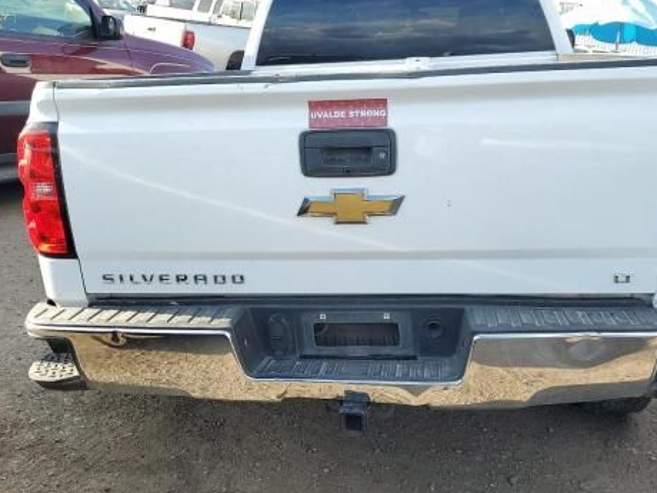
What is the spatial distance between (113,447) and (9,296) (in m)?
1.96

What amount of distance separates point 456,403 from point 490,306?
0.34 m

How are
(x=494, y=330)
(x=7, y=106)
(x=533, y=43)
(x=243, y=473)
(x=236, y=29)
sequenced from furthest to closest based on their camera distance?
1. (x=236, y=29)
2. (x=7, y=106)
3. (x=533, y=43)
4. (x=243, y=473)
5. (x=494, y=330)

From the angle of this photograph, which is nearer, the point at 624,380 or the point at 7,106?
the point at 624,380

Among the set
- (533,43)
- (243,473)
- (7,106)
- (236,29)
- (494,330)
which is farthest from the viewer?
(236,29)

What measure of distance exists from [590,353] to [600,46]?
21.3 metres

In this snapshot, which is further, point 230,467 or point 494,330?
point 230,467

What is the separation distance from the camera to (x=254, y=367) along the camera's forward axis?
7.29ft

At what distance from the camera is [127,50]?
6.33m

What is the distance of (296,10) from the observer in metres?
3.90

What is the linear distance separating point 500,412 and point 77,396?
2026mm

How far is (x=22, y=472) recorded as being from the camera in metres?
2.67

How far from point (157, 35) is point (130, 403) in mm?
9643

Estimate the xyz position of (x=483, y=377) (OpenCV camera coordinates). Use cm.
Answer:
(50, 42, 204)

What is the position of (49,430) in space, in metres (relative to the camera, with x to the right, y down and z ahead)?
(-1.23, 0.81, 2.93)

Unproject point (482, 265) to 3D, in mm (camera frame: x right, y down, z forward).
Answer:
(517, 62, 2117)

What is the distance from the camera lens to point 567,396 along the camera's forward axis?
2.09 m

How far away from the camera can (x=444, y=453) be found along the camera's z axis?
2.70m

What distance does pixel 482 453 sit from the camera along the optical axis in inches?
106

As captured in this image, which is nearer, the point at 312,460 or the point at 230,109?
the point at 230,109

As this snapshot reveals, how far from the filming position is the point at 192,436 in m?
2.88

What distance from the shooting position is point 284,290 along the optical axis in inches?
88.9

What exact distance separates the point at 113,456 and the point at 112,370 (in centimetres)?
64
